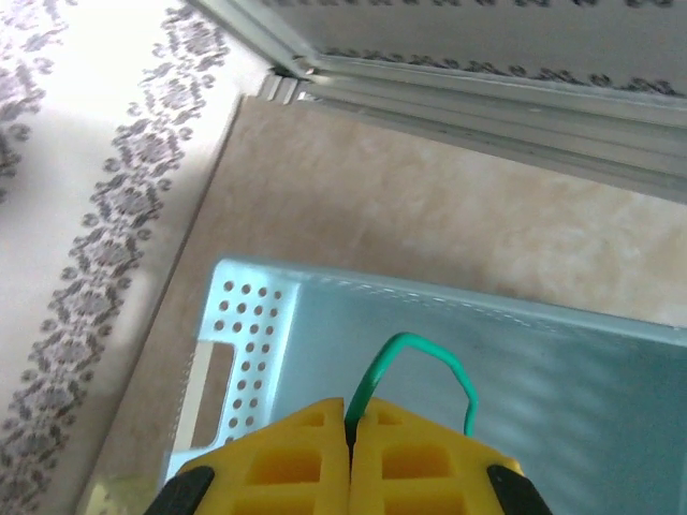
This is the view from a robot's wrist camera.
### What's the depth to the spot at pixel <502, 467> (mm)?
Maybe 63 mm.

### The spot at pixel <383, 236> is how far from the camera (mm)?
I'd say 319 mm.

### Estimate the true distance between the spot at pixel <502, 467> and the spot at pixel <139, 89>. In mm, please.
Somewhere around 450 mm.

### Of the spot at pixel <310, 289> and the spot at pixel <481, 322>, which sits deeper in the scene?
The spot at pixel <310, 289> is further.

